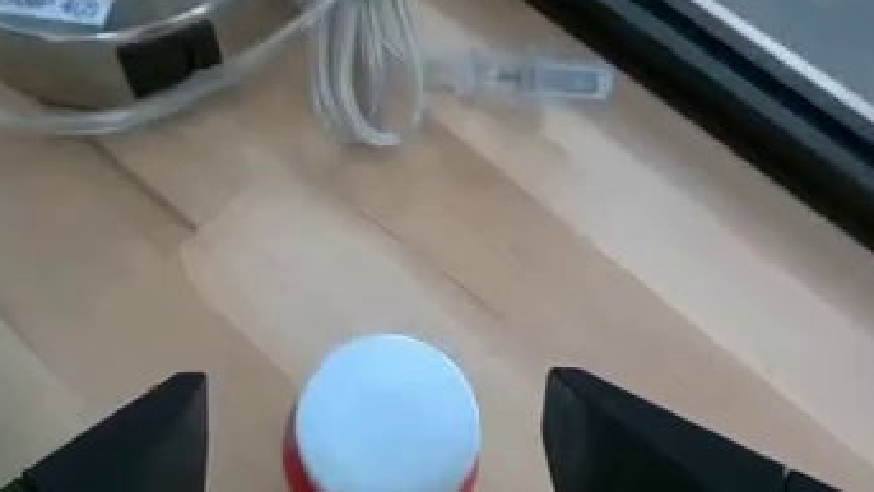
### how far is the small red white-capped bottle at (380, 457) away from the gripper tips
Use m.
0.011 m

